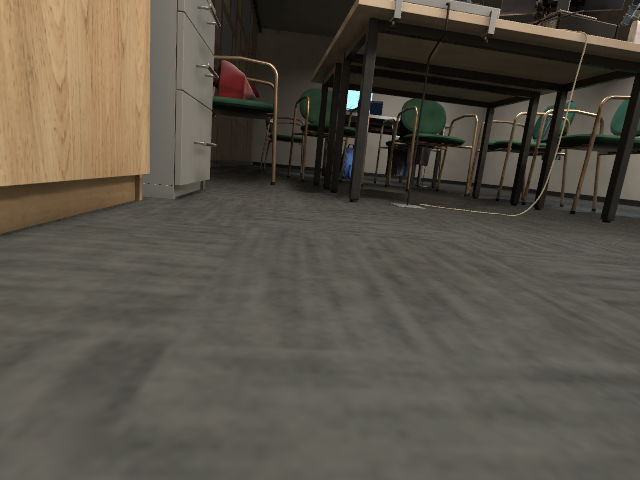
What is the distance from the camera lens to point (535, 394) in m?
0.251

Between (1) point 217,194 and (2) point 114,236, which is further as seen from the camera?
(1) point 217,194

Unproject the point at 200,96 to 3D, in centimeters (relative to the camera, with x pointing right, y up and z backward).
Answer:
(-39.8, 47.8, -123.5)

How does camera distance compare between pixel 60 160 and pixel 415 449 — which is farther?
pixel 60 160

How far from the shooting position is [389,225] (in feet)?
3.221

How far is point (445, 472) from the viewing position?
17.7cm

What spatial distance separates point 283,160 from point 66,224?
8.463 m

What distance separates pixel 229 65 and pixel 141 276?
6.890 feet

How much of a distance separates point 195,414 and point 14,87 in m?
0.531

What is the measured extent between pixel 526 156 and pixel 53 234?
99.93 inches

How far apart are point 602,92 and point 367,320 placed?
719.4 cm

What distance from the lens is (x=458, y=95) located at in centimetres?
260.1

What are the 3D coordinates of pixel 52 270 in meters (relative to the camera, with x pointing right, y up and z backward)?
(-0.288, -0.033, -0.400)

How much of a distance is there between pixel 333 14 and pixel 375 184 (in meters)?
5.011

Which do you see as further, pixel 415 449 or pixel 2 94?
pixel 2 94

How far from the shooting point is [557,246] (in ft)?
2.951

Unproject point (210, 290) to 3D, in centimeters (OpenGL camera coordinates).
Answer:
(-11.4, -5.2, -38.6)

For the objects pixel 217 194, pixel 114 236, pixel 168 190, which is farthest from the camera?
pixel 217 194

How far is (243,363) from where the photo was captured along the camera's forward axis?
0.255m

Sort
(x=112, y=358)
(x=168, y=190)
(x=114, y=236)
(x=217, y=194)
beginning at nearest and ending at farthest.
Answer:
(x=112, y=358) < (x=114, y=236) < (x=168, y=190) < (x=217, y=194)

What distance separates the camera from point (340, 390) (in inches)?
9.23

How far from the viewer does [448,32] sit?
1472mm

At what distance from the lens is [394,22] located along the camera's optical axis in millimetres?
1364
